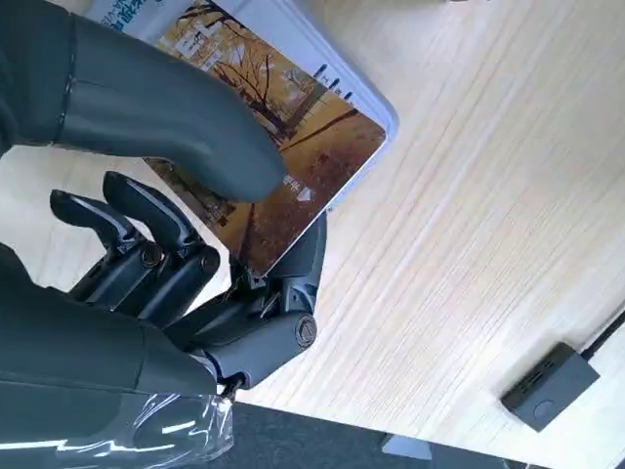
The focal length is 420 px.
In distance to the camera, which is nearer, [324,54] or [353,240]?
[324,54]

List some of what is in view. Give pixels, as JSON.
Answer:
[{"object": "orange-and-brown picture card", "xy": [325, 156]}]

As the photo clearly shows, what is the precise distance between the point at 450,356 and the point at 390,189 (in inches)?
5.88

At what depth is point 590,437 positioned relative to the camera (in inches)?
16.87

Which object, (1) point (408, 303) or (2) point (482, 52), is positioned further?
(1) point (408, 303)

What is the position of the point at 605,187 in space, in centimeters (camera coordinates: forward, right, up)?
(29.7, 19.5, 3.2)

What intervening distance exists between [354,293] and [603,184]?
7.26 inches

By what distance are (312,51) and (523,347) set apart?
282 mm

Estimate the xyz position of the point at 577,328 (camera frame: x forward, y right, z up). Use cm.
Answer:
(35.4, 21.1, -7.6)

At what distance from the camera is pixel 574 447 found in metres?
0.426

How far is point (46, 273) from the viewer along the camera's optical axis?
0.196 metres

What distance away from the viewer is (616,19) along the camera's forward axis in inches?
9.60

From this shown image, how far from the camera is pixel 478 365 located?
33.1cm

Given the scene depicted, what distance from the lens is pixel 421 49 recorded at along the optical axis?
21.1 centimetres

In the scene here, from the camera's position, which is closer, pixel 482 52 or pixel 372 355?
pixel 482 52

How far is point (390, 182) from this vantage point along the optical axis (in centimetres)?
23.6

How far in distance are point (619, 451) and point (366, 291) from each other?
39.5cm

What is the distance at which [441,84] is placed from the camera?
0.731 ft
